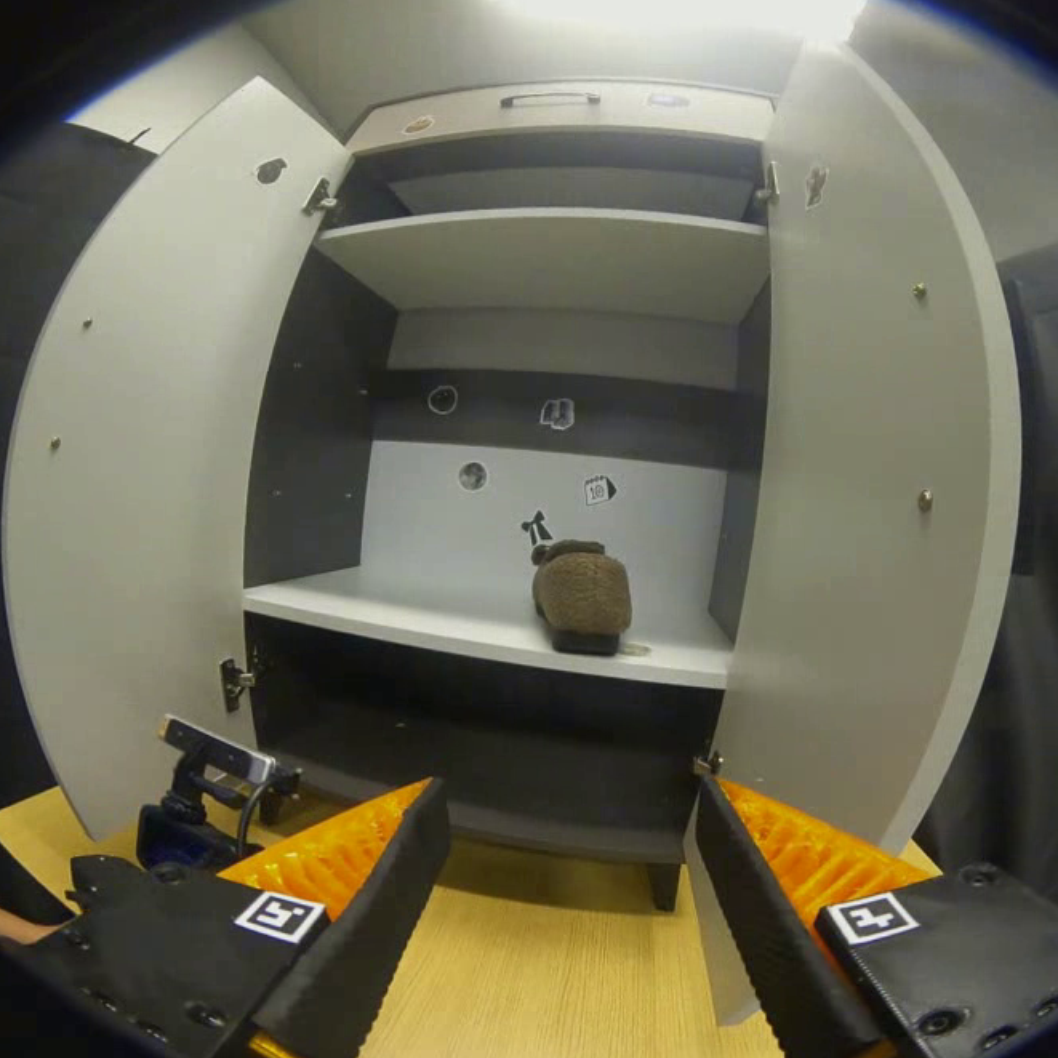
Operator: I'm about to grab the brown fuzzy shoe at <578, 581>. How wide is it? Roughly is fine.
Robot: 0.08 meters.
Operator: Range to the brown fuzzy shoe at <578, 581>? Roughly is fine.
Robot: 0.40 meters.
